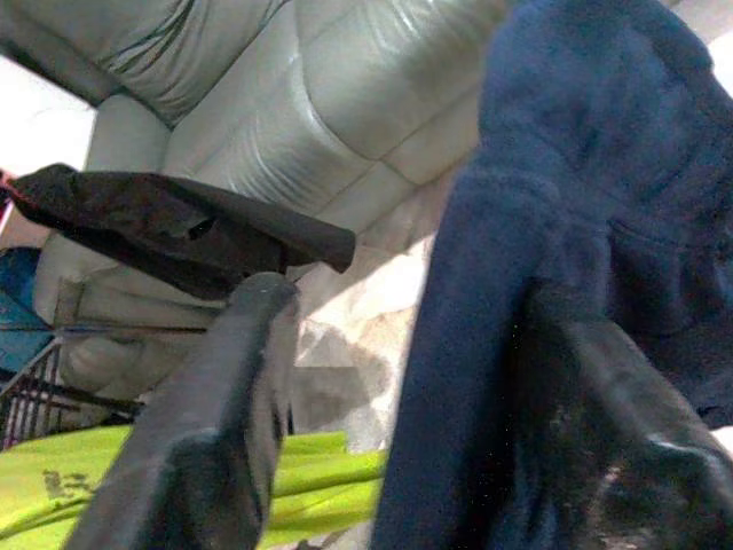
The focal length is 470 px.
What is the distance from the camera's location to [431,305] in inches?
3.36

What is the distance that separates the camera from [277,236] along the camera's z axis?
0.68m

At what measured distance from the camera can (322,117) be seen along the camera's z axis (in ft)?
2.75

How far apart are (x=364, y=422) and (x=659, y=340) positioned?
0.99 metres

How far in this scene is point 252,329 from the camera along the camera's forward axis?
0.242 feet

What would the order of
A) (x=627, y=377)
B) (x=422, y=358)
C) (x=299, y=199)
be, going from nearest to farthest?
1. (x=627, y=377)
2. (x=422, y=358)
3. (x=299, y=199)

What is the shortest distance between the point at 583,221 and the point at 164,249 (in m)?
0.64

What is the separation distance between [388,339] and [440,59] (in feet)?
1.96

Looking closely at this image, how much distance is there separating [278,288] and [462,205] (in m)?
0.04

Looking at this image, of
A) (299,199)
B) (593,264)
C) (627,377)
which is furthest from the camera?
(299,199)

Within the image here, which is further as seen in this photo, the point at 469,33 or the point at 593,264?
the point at 469,33

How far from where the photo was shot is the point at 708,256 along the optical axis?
12.1cm

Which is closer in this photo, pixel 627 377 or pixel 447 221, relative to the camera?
pixel 627 377

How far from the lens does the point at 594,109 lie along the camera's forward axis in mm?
97

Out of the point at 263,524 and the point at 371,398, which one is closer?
the point at 263,524

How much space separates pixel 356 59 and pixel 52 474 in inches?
29.35

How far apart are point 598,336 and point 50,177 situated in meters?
0.71

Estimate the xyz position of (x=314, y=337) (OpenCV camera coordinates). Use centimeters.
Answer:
(-14.9, 16.9, 124.8)

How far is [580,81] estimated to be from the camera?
95 millimetres

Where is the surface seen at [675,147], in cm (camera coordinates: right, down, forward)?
(7.3, -3.0, 11.1)

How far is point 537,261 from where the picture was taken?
0.09 m

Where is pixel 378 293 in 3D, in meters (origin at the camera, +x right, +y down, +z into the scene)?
(0.020, 0.048, 1.140)

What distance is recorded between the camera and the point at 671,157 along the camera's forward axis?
112mm
